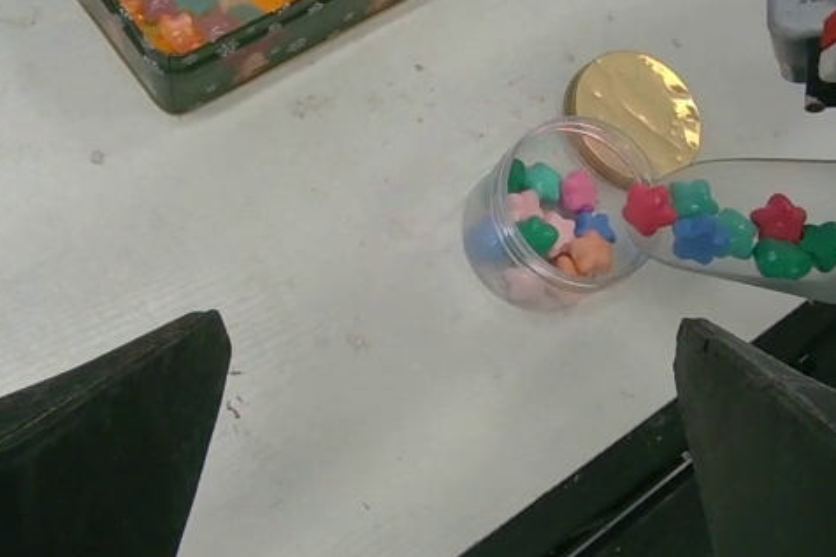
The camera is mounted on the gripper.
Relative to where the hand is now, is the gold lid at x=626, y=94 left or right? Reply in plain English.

Compared with the jaws, the gold lid at x=626, y=94 is off to the right.

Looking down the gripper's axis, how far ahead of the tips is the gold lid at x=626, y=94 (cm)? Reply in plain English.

To be level with the gold lid at x=626, y=94, the gripper must still advance 26.3 centimeters.

